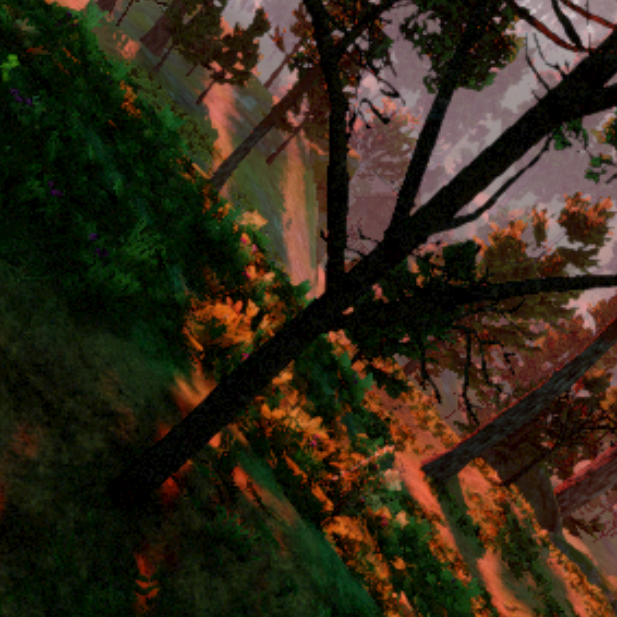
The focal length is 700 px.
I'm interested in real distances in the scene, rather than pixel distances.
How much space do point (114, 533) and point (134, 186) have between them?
3252mm

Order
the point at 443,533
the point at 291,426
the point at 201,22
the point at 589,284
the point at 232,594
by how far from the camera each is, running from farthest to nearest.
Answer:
1. the point at 201,22
2. the point at 443,533
3. the point at 291,426
4. the point at 232,594
5. the point at 589,284

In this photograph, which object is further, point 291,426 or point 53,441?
point 291,426

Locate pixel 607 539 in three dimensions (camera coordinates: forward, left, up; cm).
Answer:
(7929, -2925, -2373)

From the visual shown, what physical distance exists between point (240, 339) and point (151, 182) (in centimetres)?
205

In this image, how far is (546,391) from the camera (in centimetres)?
2030

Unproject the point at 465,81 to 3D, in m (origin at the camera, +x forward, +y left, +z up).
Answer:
(26.53, -5.18, 7.96)

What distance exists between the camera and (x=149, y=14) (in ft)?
163

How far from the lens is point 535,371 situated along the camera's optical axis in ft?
263

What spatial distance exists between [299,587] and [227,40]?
129 feet

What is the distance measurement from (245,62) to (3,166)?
3916 cm

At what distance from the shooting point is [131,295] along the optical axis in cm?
414

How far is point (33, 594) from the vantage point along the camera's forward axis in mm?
2508

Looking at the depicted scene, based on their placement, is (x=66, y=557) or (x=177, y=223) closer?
(x=66, y=557)

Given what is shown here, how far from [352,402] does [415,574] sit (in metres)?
2.33

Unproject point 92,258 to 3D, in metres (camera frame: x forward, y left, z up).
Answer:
(3.86, 1.25, 0.29)

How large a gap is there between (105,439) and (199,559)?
2.44ft

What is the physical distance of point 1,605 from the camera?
7.70ft

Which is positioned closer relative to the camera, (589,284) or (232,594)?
(589,284)

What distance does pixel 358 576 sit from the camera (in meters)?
4.52

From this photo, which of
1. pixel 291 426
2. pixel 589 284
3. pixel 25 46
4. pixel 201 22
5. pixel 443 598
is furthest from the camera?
pixel 201 22

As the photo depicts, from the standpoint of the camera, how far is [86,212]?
175 inches

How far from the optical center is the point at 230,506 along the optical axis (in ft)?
12.4
